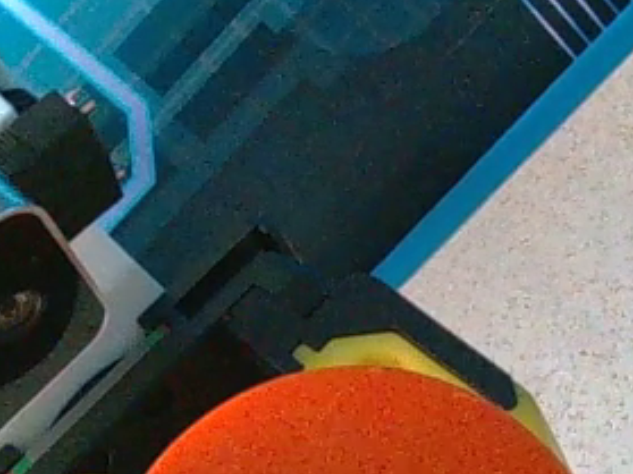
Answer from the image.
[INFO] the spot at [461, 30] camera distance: 76 cm
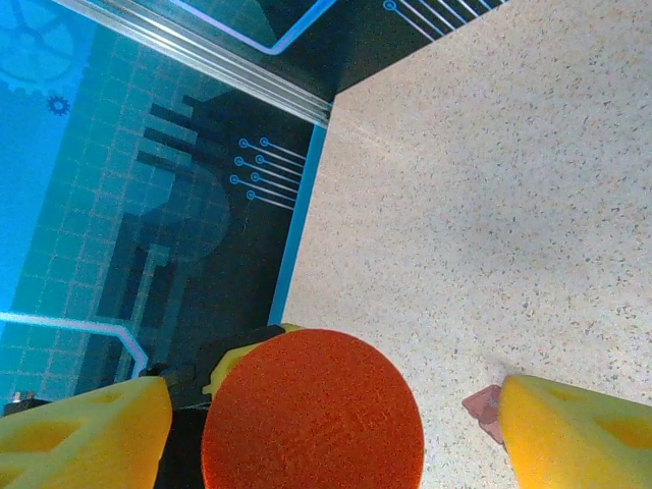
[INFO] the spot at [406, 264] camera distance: 49 cm
